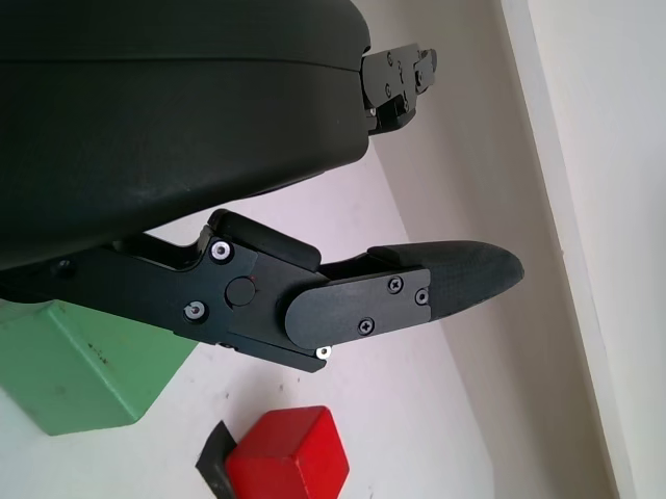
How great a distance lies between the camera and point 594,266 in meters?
0.569

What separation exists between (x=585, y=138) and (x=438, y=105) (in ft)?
0.618

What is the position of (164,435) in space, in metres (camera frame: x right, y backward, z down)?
(-0.074, -0.180, 0.084)

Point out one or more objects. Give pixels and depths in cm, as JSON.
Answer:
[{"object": "green block", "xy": [73, 364], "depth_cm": 11.5}]

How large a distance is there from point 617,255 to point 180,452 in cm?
59.6

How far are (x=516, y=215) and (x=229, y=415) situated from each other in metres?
0.506

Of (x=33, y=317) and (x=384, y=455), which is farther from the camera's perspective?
(x=384, y=455)

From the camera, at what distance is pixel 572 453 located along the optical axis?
74.9 cm

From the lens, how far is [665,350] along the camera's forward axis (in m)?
0.589

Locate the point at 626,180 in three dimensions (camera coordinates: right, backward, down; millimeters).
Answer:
(376, -516, -84)

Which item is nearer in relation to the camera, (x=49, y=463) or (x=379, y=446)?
(x=49, y=463)

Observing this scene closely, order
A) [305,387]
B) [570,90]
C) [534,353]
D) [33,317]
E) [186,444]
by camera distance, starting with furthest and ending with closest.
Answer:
[534,353], [570,90], [305,387], [186,444], [33,317]

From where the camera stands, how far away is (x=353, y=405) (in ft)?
1.186

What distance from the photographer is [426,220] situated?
2.066 feet

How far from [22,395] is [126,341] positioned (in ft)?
0.130

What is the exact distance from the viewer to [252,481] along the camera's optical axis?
0.204m

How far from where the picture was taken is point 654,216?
523mm

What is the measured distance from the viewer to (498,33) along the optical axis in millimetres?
496
